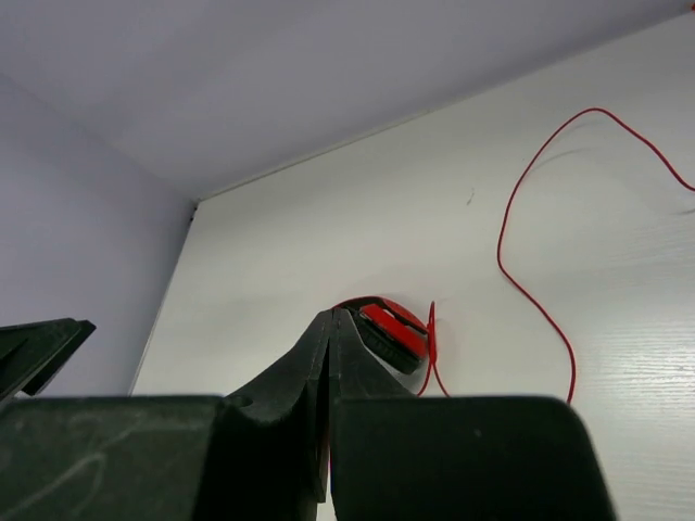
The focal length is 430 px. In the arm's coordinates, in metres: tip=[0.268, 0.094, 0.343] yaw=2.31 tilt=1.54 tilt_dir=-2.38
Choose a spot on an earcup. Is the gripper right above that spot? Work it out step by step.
Earcup: at (392, 329)
Going straight down, the gripper lands at: (560, 475)
Offset right in the picture ≈ -0.102 m
Offset up in the picture ≈ 0.133 m
Picture right, in the arm's axes = (cos(yaw), sin(yaw)) = (cos(2.31), sin(2.31)) = (-0.674, 0.739)
Picture up, in the arm's axes = (-sin(yaw), cos(yaw)) = (-0.739, -0.674)
Move = offset right × picture right + offset up × picture up = -0.102 × (-0.674, 0.739) + 0.133 × (-0.739, -0.674) = (-0.030, -0.165) m
New position = tip + move = (0.268, 0.094) + (-0.030, -0.165) = (0.238, -0.071) m
Distance to move = √((-0.030)² + (-0.165)²) = 0.168 m
Lined up (within 0.02 m)? 0.168 ≥ 0.02, so no
